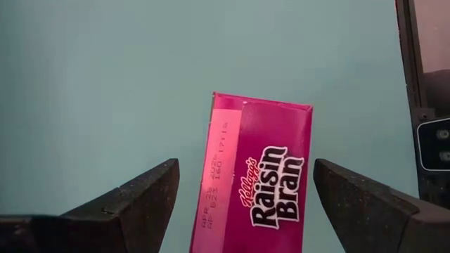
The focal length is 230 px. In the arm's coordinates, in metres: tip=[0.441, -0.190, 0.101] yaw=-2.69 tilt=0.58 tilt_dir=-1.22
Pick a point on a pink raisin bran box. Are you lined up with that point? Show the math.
Pink raisin bran box: pixel (249, 217)
Where the gripper would land: (248, 168)
Gap right in the image ~ -0.003 m
Gap up in the image ~ -0.018 m
Image right, in the arm's axes = (cos(yaw), sin(yaw)) = (cos(-2.69), sin(-2.69)) = (-0.900, -0.436)
Image up, in the arm's axes = (-sin(yaw), cos(yaw)) = (0.436, -0.900)
Move = gap right * image right + gap up * image up = -0.003 * (-0.900, -0.436) + (-0.018) * (0.436, -0.900) = (-0.005, 0.018) m
Goal = tip + move = (0.441, -0.190) + (-0.005, 0.018) = (0.436, -0.172) m
Length of the move = sqrt((-0.005)**2 + 0.018**2) = 0.019 m
Lined up (within 0.02 m)? 0.019 < 0.02, so yes
